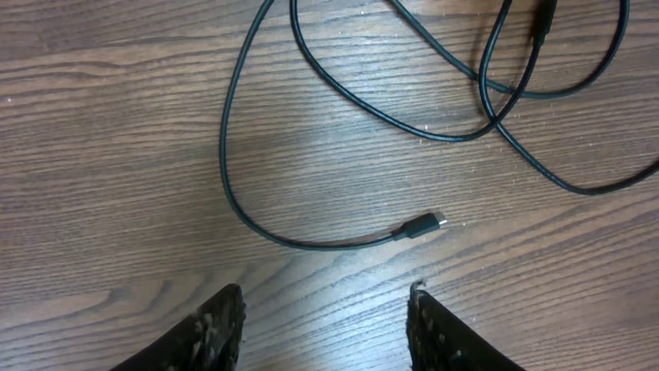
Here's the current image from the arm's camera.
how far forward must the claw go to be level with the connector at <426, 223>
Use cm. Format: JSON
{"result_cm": 14.2}
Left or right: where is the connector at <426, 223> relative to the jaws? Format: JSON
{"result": "right"}
